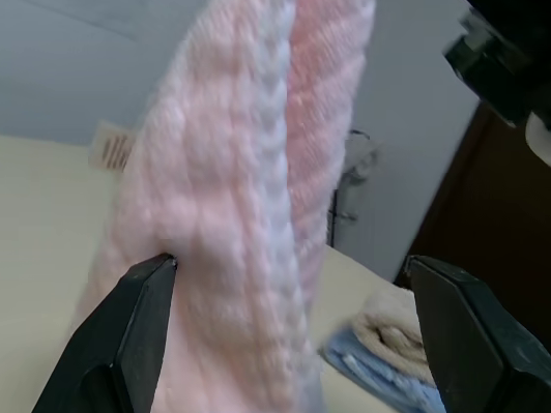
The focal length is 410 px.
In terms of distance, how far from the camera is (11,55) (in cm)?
109.2

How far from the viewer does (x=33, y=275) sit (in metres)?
0.41

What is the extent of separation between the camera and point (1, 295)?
367mm

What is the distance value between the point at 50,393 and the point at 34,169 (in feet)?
2.50

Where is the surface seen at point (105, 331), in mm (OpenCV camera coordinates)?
(-34, 25, 79)

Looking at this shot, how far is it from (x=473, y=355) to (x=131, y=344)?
7.1 centimetres

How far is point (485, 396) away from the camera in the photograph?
8.0cm

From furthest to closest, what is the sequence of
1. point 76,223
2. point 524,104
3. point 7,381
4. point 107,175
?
point 107,175
point 76,223
point 7,381
point 524,104

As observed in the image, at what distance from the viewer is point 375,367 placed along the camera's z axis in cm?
42.1

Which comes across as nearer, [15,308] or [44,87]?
[15,308]

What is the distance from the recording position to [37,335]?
33.5 centimetres

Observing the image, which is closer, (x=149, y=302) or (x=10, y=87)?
(x=149, y=302)

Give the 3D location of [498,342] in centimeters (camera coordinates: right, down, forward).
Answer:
(4.4, 2.7, 8.1)

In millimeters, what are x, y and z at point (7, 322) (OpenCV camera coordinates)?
(-232, 100, 337)

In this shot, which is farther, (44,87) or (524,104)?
(44,87)

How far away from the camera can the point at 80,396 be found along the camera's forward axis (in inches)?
2.62

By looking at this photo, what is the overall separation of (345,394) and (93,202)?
0.49 metres

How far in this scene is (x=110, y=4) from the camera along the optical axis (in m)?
1.22

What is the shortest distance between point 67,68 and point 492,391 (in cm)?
138.1

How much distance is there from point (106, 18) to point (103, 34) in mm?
48

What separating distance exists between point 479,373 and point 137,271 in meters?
0.08

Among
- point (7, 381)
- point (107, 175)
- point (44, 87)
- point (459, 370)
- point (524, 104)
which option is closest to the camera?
point (459, 370)

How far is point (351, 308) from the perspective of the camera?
622 mm
